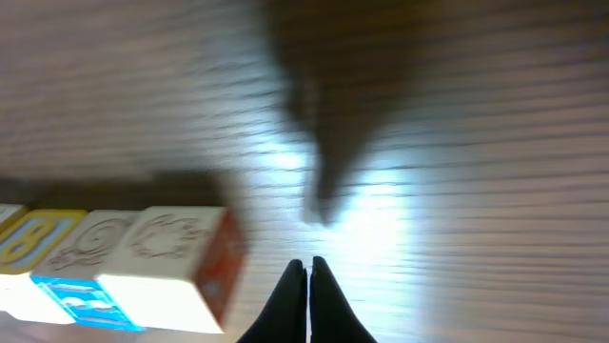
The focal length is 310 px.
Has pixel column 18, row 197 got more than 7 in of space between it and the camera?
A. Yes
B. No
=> B. No
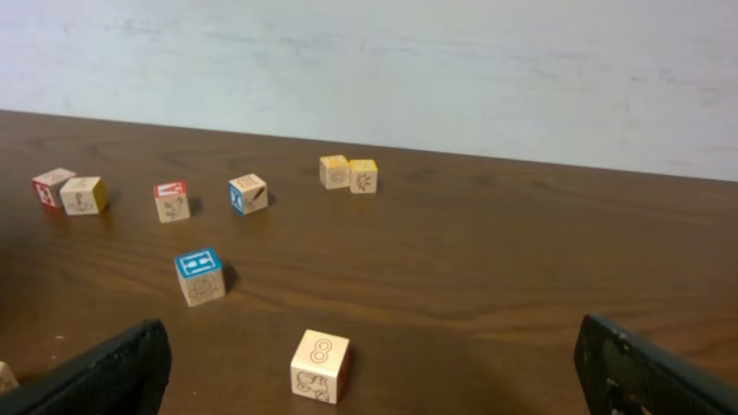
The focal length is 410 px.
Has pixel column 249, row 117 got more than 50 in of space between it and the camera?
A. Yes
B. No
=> B. No
